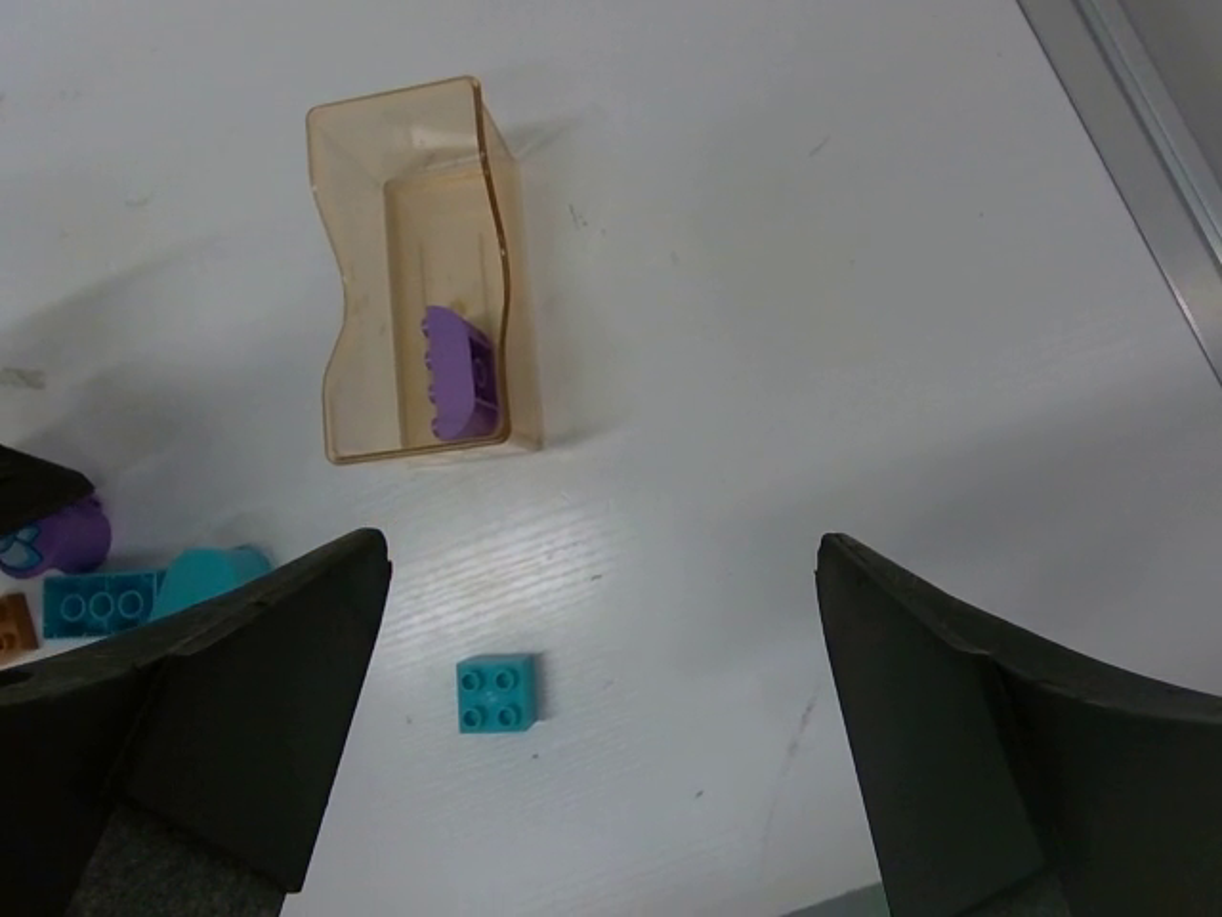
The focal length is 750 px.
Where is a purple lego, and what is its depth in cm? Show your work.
Location: (461, 363)
Edge pixels: (455, 313), (467, 439)
Span in the image = √((467 - 455)² + (439 - 313)²) = 127 px
Physical span ≈ 5.7 cm
Distance from the camera = focal length · physical span / span in the image = 750 · 5.7 / 127 = 33.7 cm
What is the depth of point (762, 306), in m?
0.35
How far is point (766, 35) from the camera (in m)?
0.37
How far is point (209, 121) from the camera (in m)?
0.41
